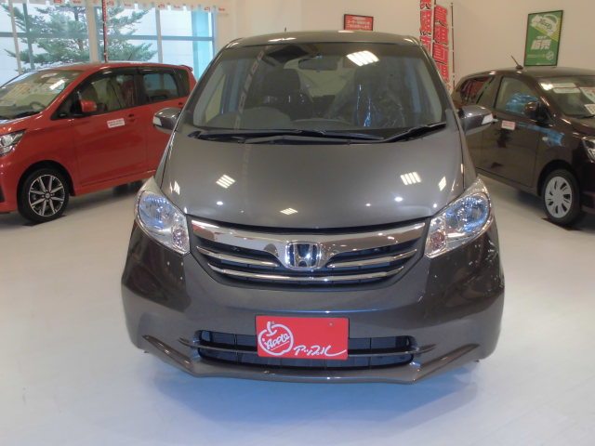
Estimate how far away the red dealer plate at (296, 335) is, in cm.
180.1
